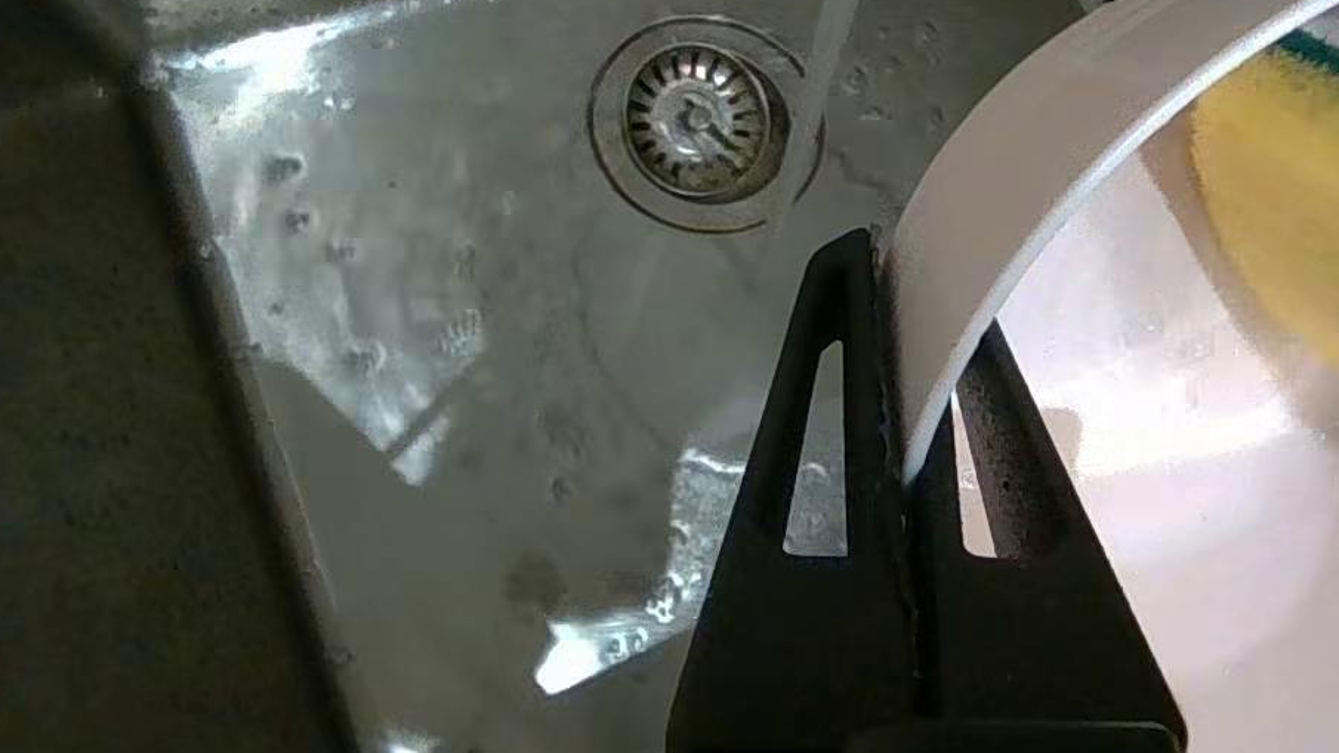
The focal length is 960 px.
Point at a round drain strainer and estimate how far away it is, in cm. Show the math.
Pixel: (694, 102)
Edges: (625, 121), (770, 121)
Apparent span = 770 − 625 = 145 px
True span ≈ 7.4 cm
Depth = focal length × true span / apparent span = 960 × 7.4 / 145 = 49.0 cm
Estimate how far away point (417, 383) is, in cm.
43.4
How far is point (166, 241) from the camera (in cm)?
41.2
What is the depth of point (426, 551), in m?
0.412
